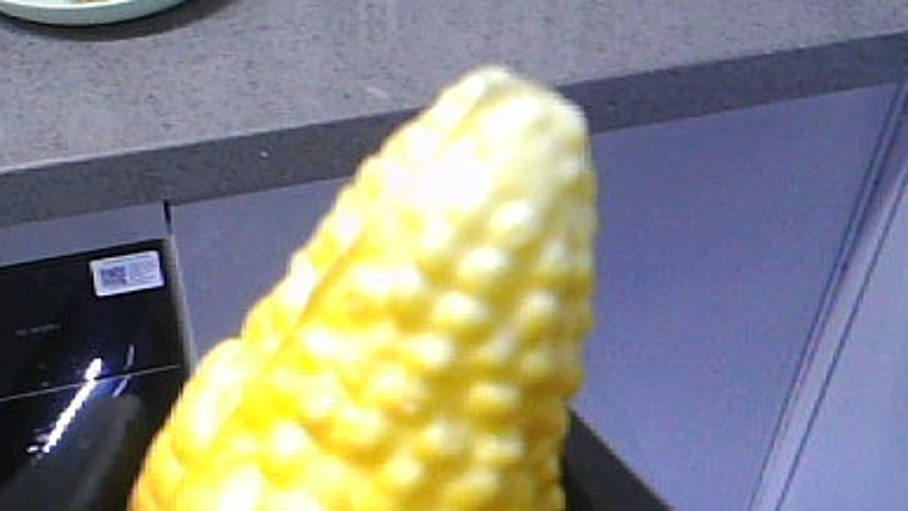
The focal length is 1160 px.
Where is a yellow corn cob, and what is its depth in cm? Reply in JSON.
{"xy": [348, 505], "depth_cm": 8.4}
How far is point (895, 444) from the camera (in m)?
0.877
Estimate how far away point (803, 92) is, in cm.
67.4
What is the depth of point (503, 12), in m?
0.704
